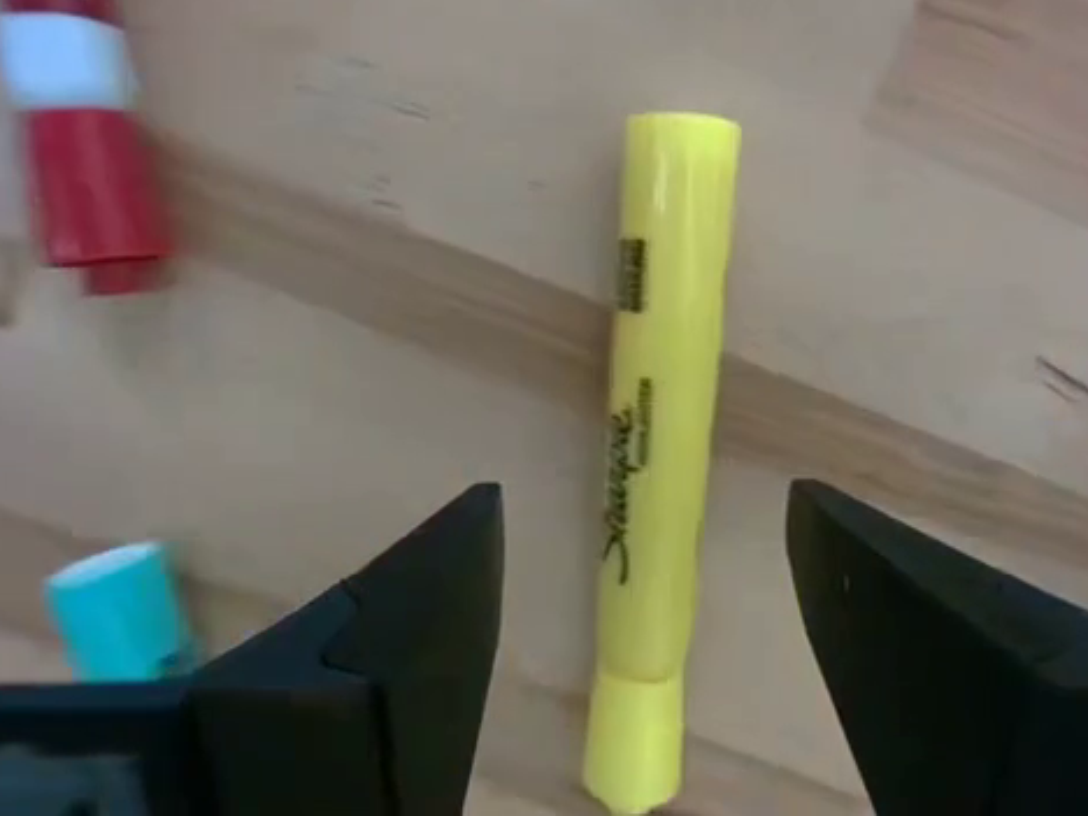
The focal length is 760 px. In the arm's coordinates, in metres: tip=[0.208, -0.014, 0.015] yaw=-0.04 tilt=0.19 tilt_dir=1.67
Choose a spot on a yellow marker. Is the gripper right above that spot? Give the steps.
Yellow marker: pixel (649, 445)
Spot straight below the gripper: (655, 484)
Offset right in the picture: about -0.001 m
Offset up in the picture: about 0.007 m
Picture right, in the arm's axes = (cos(yaw), sin(yaw)) = (cos(-0.04), sin(-0.04)) = (0.999, -0.040)
Picture up, in the arm's axes = (-sin(yaw), cos(yaw)) = (0.040, 0.999)
Move = offset right * picture right + offset up * picture up = -0.001 * (0.999, -0.040) + 0.007 * (0.040, 0.999) = (-0.001, 0.007) m
New position = tip + move = (0.208, -0.014) + (-0.001, 0.007) = (0.207, -0.007) m
Distance to move = sqrt((-0.001)^2 + 0.007^2) = 0.007 m
Lined up (within 0.02 m)? 0.007 < 0.02, so yes
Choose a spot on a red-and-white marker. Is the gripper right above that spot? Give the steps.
Red-and-white marker: pixel (70, 119)
Spot straight below the gripper: (655, 484)
Offset right in the picture: about -0.091 m
Offset up in the picture: about 0.058 m
Picture right, in the arm's axes = (cos(yaw), sin(yaw)) = (cos(-0.04), sin(-0.04)) = (0.999, -0.040)
Picture up, in the arm's axes = (-sin(yaw), cos(yaw)) = (0.040, 0.999)
Move = offset right * picture right + offset up * picture up = -0.091 * (0.999, -0.040) + 0.058 * (0.040, 0.999) = (-0.089, 0.062) m
New position = tip + move = (0.208, -0.014) + (-0.089, 0.062) = (0.119, 0.048) m
Distance to move = sqrt((-0.089)^2 + 0.062^2) = 0.108 m
Lined up (within 0.02 m)? 0.108 >= 0.02, so no
